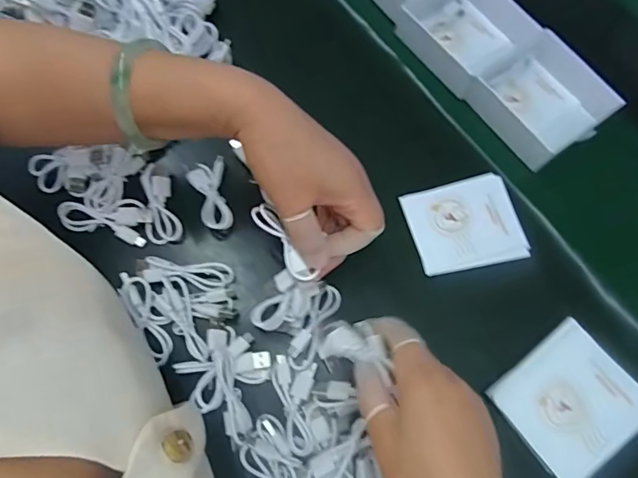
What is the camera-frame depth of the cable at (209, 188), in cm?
40.3
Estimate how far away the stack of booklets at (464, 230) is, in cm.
41.5
